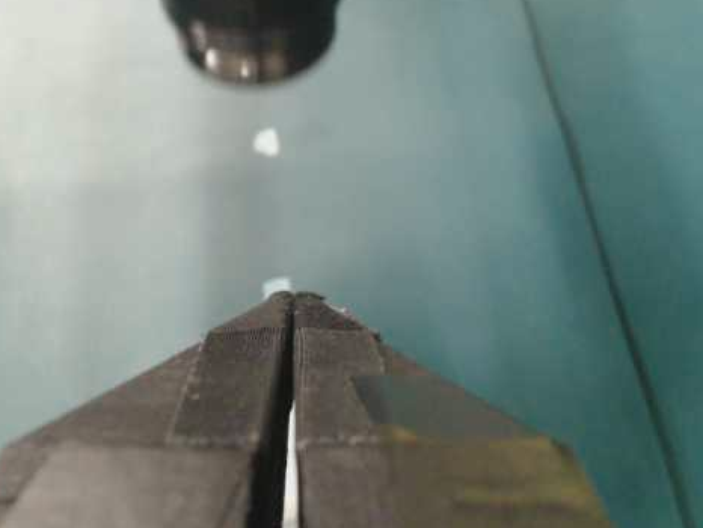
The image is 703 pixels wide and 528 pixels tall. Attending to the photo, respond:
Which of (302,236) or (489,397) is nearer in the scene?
(489,397)

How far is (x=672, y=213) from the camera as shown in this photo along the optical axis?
1.510ft

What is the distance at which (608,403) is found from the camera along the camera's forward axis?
0.398 metres

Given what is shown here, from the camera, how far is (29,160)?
1.604 ft

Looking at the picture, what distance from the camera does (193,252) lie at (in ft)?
1.479

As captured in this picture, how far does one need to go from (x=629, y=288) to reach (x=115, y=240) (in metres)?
0.243

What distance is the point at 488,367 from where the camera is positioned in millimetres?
410

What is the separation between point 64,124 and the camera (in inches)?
19.84

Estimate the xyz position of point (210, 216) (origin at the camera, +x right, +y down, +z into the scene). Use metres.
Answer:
(-0.069, -0.023, 0.464)

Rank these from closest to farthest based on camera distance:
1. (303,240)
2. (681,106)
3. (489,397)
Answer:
(489,397)
(303,240)
(681,106)

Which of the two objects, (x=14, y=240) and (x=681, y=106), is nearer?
(x=14, y=240)

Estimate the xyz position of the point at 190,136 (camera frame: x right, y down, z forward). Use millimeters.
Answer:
(-84, -66, 496)

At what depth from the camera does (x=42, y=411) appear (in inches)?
15.80

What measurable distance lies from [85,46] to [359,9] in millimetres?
158

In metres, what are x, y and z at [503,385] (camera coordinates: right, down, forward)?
(0.065, 0.052, 0.404)

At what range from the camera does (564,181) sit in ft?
1.551

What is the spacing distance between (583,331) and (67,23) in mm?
345

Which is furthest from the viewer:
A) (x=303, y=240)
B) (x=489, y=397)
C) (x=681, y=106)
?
(x=681, y=106)

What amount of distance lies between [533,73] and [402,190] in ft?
0.365

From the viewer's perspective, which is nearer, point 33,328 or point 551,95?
point 33,328

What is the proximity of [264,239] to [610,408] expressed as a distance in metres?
0.177

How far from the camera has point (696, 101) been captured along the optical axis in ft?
1.656

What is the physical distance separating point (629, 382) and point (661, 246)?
78 mm
